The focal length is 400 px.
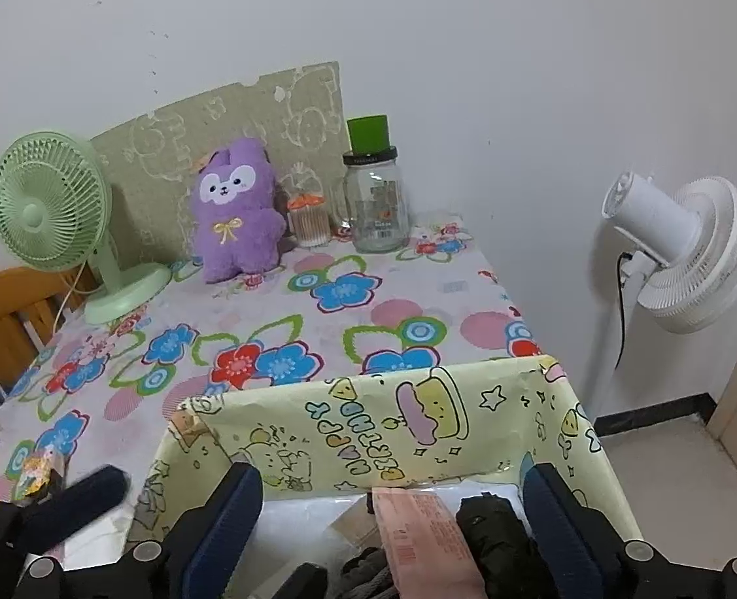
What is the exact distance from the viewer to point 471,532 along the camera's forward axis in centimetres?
16.5

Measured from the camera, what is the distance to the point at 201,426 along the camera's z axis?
19.0 cm

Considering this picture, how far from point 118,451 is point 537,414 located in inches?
13.64

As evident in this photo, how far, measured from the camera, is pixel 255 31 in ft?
1.71

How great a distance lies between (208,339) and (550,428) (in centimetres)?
38.0

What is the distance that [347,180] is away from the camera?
0.53m

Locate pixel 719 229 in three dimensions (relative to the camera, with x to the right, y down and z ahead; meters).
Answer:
(0.513, -0.132, 0.425)

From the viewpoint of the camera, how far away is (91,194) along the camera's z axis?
0.44 meters

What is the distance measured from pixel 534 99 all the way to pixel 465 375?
23.37 inches

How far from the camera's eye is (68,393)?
0.39 meters

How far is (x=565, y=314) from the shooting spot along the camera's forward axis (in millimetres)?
786

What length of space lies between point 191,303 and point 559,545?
0.54 m

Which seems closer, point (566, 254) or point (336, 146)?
point (336, 146)

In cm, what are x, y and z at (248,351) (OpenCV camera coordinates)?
(-12.4, 5.1, 40.1)

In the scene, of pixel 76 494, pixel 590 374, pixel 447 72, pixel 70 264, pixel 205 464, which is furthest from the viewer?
pixel 590 374

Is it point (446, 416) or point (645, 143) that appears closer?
point (446, 416)

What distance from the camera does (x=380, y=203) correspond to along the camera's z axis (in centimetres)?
52.4

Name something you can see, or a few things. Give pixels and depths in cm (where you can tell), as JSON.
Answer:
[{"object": "pale yellow cartoon-print box", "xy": [368, 430], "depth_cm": 19.6}, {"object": "green lid", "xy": [369, 135], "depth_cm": 48.9}, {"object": "floral-covered table", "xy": [329, 320], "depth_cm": 42.6}, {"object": "green desk fan", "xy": [51, 208]}, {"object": "small colourful packet", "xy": [35, 471]}, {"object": "purple plush toy", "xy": [239, 216], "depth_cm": 54.9}]
